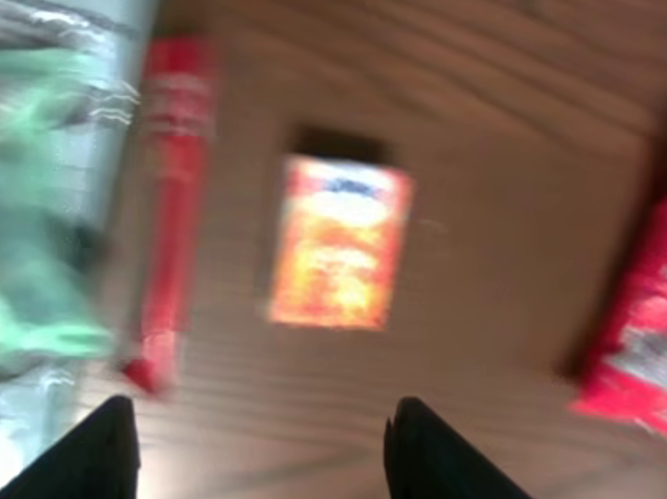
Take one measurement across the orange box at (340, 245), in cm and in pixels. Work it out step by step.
Physical size ≈ 7.5 cm
Opposite edges: (331, 325), (350, 162)
Size in pixels = √((350 - 331)² + (325 - 162)²) = 164 px
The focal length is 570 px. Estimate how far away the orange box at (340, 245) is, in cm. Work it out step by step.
Distance from the camera = focal length × physical size / size in pixels = 570 × 7.5 / 164 = 26.1 cm
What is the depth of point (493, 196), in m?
0.299
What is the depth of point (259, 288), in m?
0.276
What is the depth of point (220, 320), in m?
0.274
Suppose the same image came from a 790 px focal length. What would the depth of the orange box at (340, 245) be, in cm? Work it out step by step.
Distance from the camera = focal length × physical size / size in pixels = 790 × 7.5 / 164 = 36.1 cm
